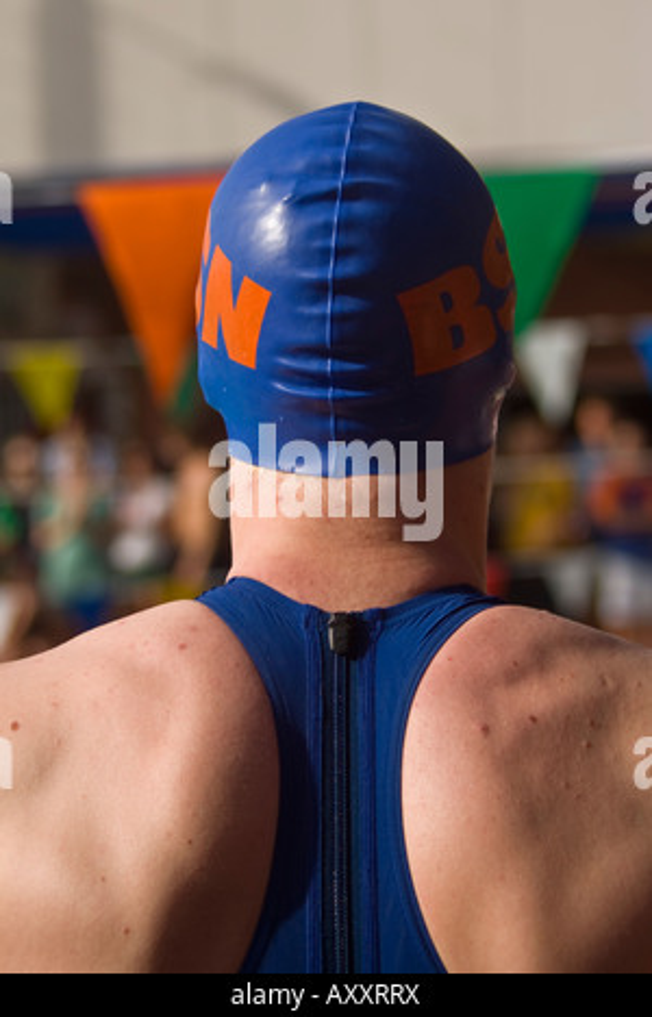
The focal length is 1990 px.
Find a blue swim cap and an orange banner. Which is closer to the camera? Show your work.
Blue swim cap: pixel (355, 294), depth: about 106.2 cm
Orange banner: pixel (153, 264), depth: about 354.9 cm
Depths: 106.2 < 354.9
Answer: blue swim cap
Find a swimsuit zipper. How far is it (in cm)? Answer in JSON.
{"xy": [340, 798], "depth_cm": 103.4}
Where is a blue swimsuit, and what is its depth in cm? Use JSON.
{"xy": [340, 774], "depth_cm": 103.8}
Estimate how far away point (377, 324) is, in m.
1.065
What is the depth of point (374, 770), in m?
1.037
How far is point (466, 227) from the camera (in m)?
1.084
